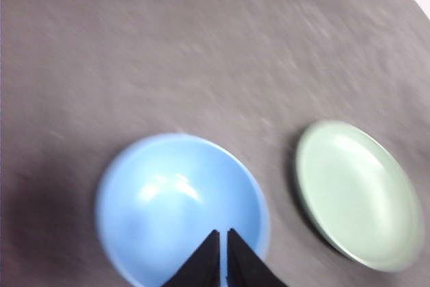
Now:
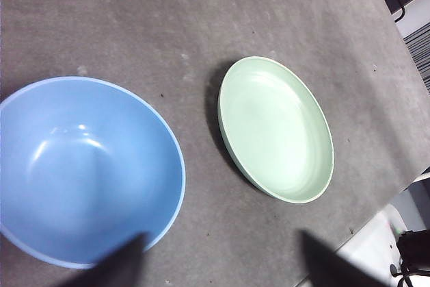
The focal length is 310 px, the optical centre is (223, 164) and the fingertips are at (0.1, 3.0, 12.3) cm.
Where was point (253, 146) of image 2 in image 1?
[330, 206]
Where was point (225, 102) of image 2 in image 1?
[306, 164]
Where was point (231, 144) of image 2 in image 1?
[310, 203]
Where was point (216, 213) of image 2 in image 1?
[290, 269]
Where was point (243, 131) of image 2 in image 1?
[320, 192]
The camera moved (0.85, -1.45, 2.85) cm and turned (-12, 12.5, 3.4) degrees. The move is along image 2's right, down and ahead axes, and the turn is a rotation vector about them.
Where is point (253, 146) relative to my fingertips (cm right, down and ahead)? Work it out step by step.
Same point in image 1: (330, 206)
Lens distortion: small
With the camera's turn undone = (330, 206) rotated by (12, -12.5, -3.4) degrees = (258, 136)
Shift in y = 136 − 146 = -10 px
Pixels from centre = 136 − 164 = -28 px
Depth = (focal length × move down − pixels from centre × move ahead) / shift = (310 × (-1.45) − (-28) × 2.85) / (-10) = (-449.5 − (-79.8)) / (-10) = -369.7 / (-10) = 37.0 cm
Right of the camera = (x − centre x) × depth / focal length = (253 − 223) × 37.0 / 310 = 3.6 cm
Down from the camera = (y − centre y) × depth / focal length = (146 − 164) × 37.0 / 310 = -2.1 cm
Offset = (right, down, depth) − fingertips = (3.6, -2.1, 37.0) − (0.1, 3.0, 12.3) = (3.5, -5.1, 24.7) cm
Between the fingers? no
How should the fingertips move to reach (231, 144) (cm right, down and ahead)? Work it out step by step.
Same point in image 1: (310, 203)
Lens distortion: small, but the shift is too small to rely on once the turn is undone
Depth by eye ≈ 33.3 cm
Right of the camera = (x − centre x) × depth / focal length = (231 − 223) × 33.3 / 310 = 0.9 cm
Down from the camera = (y − centre y) × depth / focal length = (144 − 164) × 33.3 / 310 = -2.1 cm
Offset = (right, down, depth) − fingertips = (0.9, -2.1, 33.3) − (0.1, 3.0, 12.3) = (0.8, -5.1, 21.0) cm
Between the fingers? no
